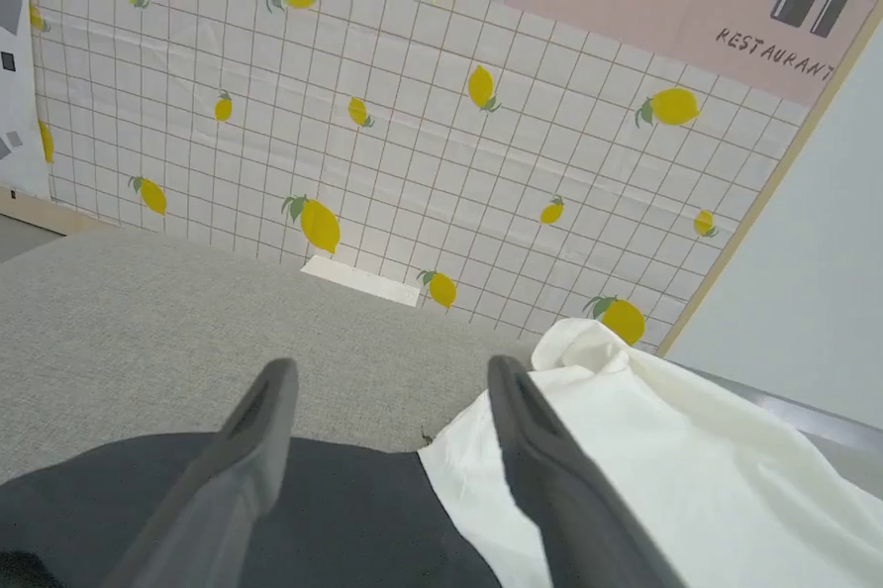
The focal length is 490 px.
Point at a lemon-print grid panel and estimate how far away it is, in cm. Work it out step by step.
Position in the image: (435, 148)
Endpoints: (34, 37), (733, 230)
Size in the image = sqrt((733 - 34)^2 + (230 - 37)^2) = 725 px
True size: about 117.0 cm
Distance = focal length * true size / size in the image = 490 * 117.0 / 725 = 79.1 cm
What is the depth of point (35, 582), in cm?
15.8
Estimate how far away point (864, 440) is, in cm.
102.3
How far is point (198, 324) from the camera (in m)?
0.315
